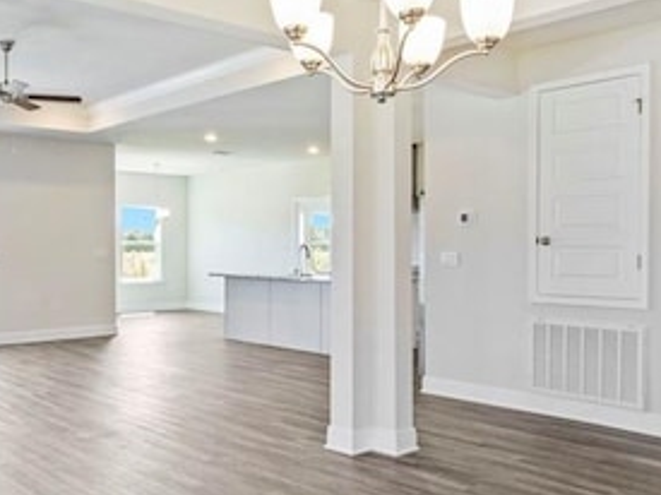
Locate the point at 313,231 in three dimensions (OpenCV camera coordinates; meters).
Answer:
(-0.34, -0.26, 12.71)

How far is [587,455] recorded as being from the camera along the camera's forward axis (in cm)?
463

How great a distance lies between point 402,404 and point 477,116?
2.65 m

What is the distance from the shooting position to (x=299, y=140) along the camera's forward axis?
32.7 feet

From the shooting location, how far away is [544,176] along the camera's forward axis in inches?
225

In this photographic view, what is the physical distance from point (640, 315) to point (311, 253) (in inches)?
301

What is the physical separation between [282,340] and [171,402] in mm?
3334

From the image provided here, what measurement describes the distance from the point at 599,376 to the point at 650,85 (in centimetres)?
199

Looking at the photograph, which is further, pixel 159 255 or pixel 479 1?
pixel 159 255

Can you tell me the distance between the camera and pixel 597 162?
5.48 meters

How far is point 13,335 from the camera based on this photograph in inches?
358

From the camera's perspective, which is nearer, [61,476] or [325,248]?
[61,476]

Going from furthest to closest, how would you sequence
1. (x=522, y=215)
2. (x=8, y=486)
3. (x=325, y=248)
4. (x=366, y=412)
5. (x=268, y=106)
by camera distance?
1. (x=325, y=248)
2. (x=268, y=106)
3. (x=522, y=215)
4. (x=366, y=412)
5. (x=8, y=486)

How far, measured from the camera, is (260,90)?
6661mm

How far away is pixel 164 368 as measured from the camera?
7.37m

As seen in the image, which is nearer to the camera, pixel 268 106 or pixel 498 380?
pixel 498 380

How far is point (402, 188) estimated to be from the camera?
15.1 ft

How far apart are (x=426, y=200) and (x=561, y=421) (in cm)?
211

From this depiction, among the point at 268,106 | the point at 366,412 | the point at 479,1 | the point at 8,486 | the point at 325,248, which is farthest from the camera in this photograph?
the point at 325,248

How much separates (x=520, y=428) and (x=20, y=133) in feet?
22.6

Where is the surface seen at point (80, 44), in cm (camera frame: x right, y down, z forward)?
(-209, -168, 597)

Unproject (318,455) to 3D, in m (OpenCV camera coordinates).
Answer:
(-0.09, 1.24, 4.41)

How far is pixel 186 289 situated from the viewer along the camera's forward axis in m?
14.6
